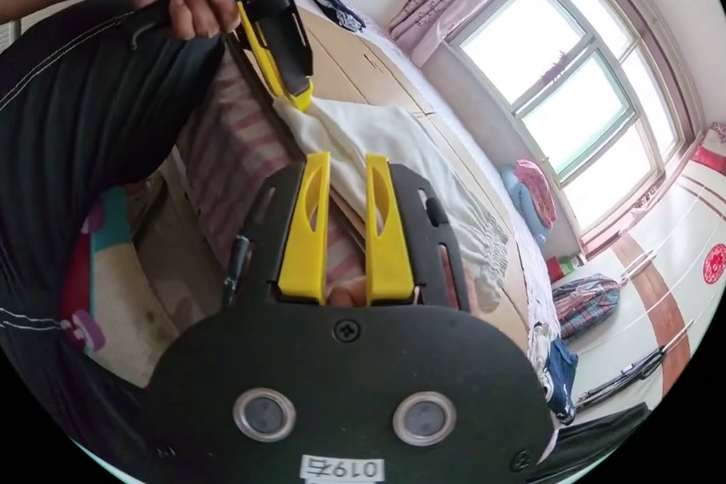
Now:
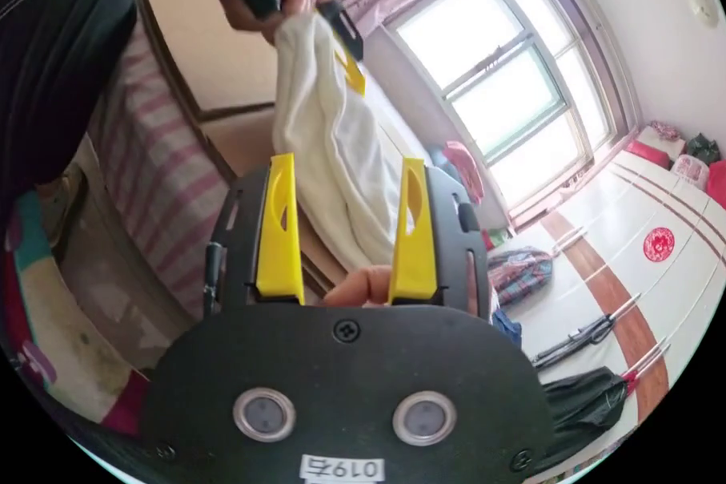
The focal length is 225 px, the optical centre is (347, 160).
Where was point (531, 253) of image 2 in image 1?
[599, 282]
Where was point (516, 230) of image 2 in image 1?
[587, 257]
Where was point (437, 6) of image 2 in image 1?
[497, 18]
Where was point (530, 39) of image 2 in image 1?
[593, 44]
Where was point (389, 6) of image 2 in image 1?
[449, 22]
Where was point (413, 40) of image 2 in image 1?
[477, 55]
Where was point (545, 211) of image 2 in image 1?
[617, 234]
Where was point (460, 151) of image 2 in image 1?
[532, 170]
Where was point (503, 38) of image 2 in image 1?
[566, 44]
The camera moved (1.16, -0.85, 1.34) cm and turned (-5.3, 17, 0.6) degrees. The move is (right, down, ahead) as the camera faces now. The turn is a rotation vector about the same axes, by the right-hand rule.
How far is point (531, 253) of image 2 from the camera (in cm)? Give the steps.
In image 1: (599, 282)
Lens distortion: too large to triangulate
Depth ≈ 177.6 cm
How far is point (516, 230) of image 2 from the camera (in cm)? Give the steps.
In image 1: (587, 257)
Lens distortion: too large to triangulate
Depth ≈ 248.6 cm
